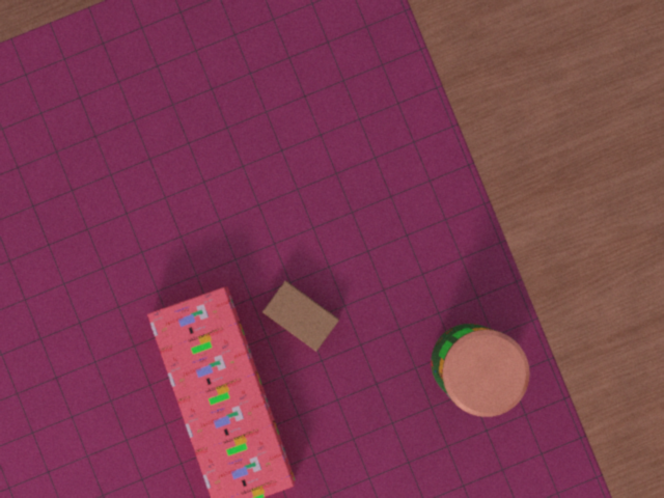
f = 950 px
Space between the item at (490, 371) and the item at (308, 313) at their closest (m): 0.095 meters
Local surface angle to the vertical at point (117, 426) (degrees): 90°
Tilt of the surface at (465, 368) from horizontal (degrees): 0°
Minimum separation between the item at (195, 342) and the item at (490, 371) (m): 0.159 meters
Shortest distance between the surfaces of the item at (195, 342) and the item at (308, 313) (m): 0.025 meters
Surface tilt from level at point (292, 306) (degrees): 0°
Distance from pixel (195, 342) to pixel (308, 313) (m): 0.109 meters
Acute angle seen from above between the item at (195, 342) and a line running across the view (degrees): 71°
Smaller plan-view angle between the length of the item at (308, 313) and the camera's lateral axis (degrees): 36°
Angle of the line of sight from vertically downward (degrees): 1°
